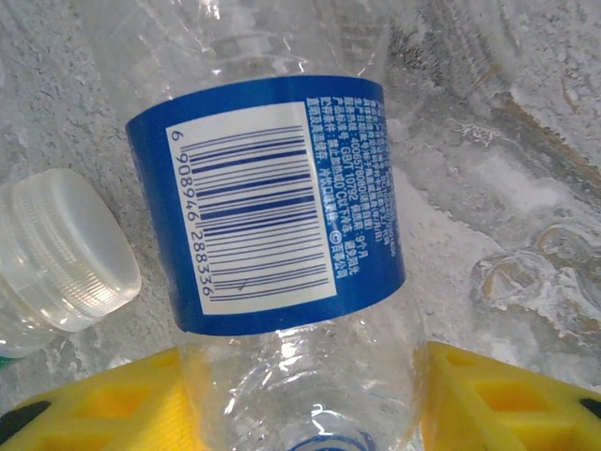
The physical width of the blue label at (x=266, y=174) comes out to five centimetres.
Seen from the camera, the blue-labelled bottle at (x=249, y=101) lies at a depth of six centimetres.
